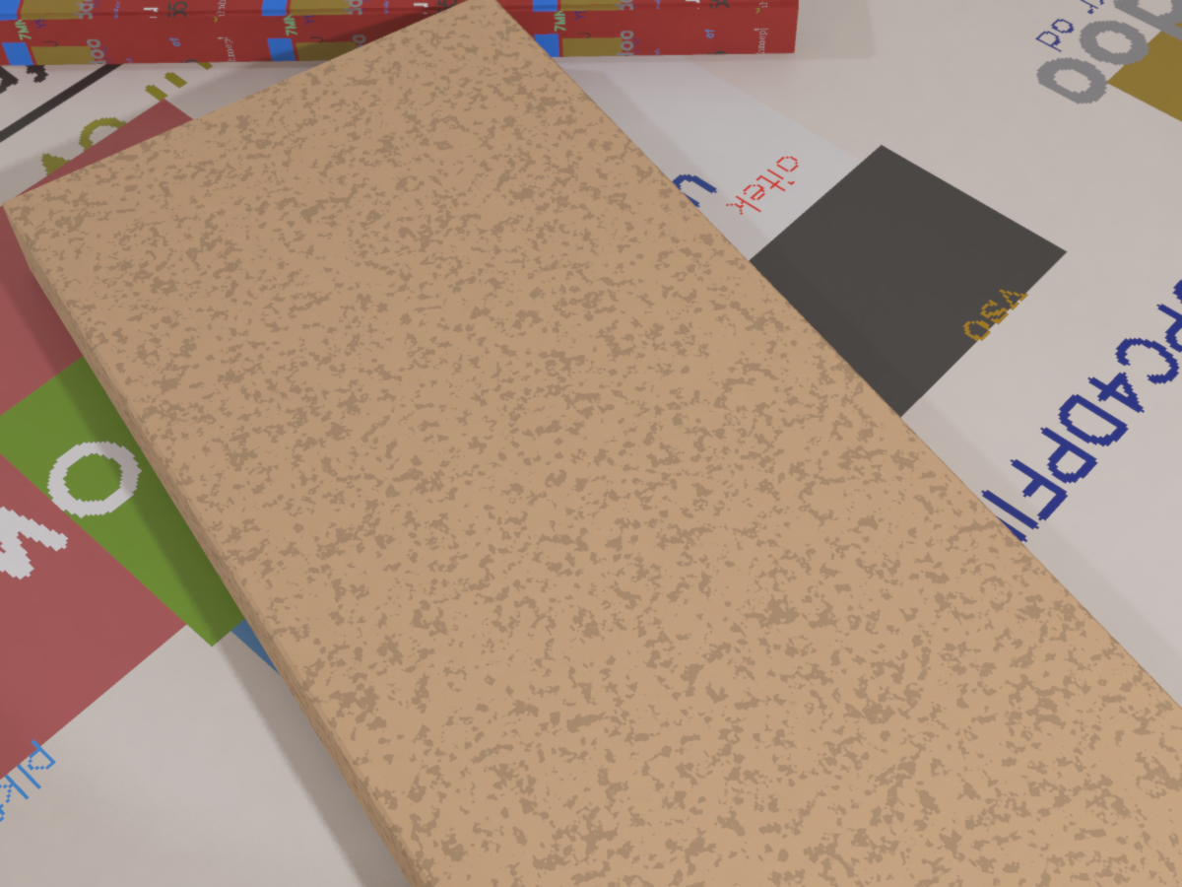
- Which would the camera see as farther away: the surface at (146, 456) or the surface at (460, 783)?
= surface at (146, 456)
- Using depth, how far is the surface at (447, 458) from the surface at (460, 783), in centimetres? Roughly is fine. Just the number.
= 6
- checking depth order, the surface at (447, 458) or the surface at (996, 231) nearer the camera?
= surface at (447, 458)
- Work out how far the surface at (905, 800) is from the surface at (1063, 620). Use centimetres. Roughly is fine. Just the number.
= 4
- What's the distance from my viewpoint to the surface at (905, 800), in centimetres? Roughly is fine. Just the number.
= 27
